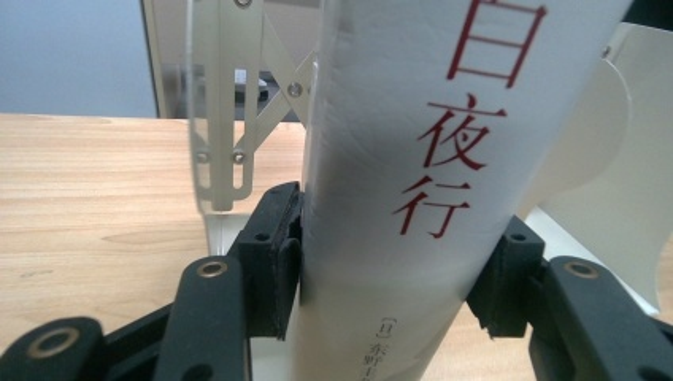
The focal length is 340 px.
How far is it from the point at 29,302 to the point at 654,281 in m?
0.405

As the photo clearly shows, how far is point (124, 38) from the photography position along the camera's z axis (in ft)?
3.697

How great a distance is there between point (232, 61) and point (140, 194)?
13.6 cm

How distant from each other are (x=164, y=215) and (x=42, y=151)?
132 millimetres

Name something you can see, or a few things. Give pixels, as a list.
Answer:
- white book (443,159)

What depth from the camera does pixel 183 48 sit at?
120.2 cm

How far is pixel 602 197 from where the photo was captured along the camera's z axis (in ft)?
0.931

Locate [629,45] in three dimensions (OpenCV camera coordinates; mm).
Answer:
(229, -112, 265)

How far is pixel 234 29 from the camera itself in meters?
0.187

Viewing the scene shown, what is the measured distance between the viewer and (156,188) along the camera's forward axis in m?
0.270

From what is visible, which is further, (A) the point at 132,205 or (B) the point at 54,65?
(B) the point at 54,65

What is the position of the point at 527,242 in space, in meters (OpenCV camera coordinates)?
(0.042, 0.011, 0.074)

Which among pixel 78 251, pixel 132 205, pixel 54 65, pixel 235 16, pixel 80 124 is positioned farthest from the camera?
pixel 54 65

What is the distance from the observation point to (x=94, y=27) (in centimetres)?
108.7

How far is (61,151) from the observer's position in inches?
11.24

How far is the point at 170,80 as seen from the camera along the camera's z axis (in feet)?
4.496

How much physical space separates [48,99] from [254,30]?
4.486 feet

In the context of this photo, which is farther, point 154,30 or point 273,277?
point 154,30
